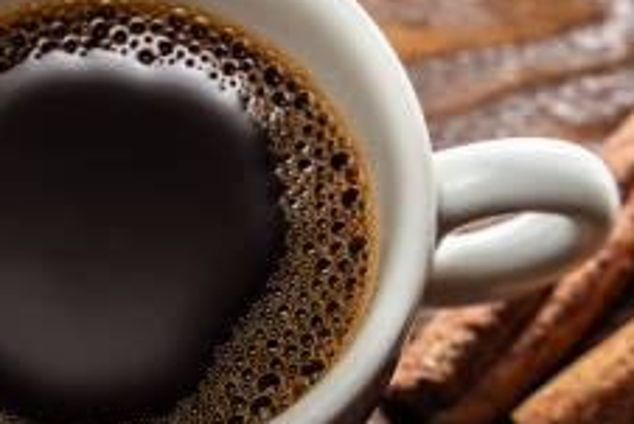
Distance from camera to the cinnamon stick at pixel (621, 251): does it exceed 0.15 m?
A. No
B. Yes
B
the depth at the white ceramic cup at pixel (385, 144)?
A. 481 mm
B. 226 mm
B
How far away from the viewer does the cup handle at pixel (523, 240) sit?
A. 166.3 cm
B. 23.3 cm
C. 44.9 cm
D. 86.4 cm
B
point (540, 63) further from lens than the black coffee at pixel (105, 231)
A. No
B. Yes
B
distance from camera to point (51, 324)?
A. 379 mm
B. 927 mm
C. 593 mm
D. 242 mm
D
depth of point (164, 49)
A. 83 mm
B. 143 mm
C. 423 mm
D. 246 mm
D
